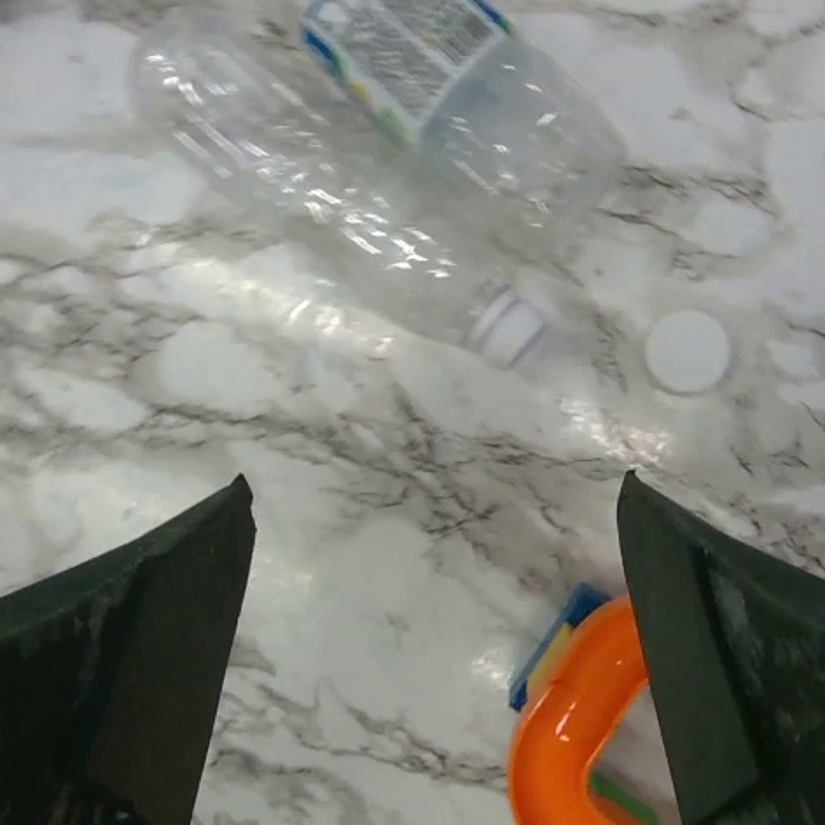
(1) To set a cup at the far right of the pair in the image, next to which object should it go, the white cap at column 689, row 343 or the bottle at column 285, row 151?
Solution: The white cap.
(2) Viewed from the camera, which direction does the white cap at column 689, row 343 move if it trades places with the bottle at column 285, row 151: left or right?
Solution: Left.
